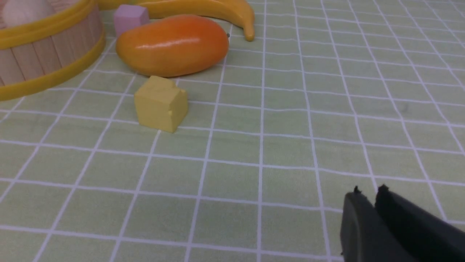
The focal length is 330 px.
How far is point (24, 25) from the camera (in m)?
0.30
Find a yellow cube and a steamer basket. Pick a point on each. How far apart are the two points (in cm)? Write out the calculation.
Yellow cube: at (161, 103), depth ≈ 29.0 cm
Steamer basket: at (43, 27), depth ≈ 31.3 cm
Gap in the image plane ≈ 13.9 cm
Depth gap = 31.3 − 29.0 = 2.3 cm
Distance = √(gap in the image plane² + depth gap²) = √(13.9² + 2.3²) = 14.1 cm
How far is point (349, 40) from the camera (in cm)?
46.4
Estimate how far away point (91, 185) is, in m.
0.27
